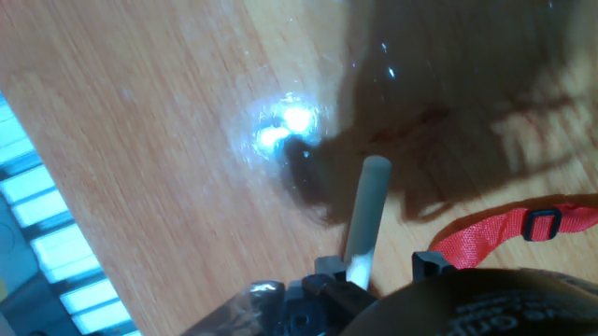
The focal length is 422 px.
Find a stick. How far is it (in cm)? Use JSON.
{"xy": [366, 217], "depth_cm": 21.3}
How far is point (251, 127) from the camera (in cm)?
27.2
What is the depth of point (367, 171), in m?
0.211
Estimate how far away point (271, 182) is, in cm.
28.0
